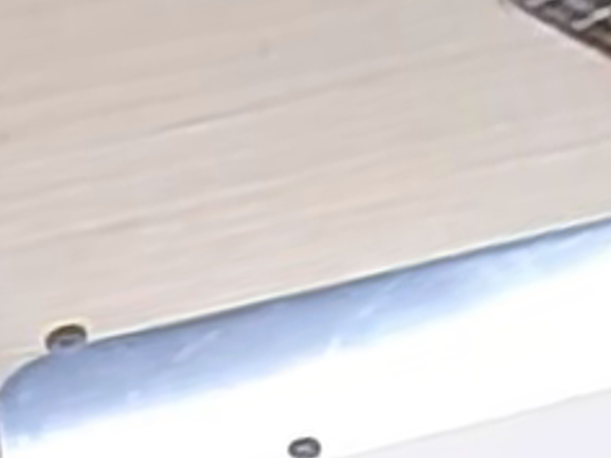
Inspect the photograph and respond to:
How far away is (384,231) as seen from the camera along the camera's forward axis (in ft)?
1.78

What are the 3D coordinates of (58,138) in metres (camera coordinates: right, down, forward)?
(-0.084, -0.031, 0.614)

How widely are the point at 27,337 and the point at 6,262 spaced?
0.04 m

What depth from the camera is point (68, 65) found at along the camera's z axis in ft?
2.13

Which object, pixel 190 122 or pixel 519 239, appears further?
pixel 190 122

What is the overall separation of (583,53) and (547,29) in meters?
0.02

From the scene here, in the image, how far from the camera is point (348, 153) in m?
0.58

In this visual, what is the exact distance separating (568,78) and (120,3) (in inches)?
7.14

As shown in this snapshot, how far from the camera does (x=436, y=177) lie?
0.56 m

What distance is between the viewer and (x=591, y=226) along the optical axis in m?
0.54

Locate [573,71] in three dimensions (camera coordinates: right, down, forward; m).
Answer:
(0.092, -0.054, 0.615)

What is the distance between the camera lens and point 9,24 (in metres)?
0.68

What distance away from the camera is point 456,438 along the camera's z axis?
47.2 centimetres

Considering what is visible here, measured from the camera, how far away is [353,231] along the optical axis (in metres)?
0.55

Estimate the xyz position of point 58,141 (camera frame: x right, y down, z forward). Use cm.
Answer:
(-8.4, -3.0, 61.1)

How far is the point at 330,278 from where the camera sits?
0.53 m

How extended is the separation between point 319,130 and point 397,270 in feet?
0.27

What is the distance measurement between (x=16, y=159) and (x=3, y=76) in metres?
0.06

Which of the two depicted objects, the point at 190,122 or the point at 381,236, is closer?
the point at 381,236

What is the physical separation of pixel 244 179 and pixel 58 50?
0.12m
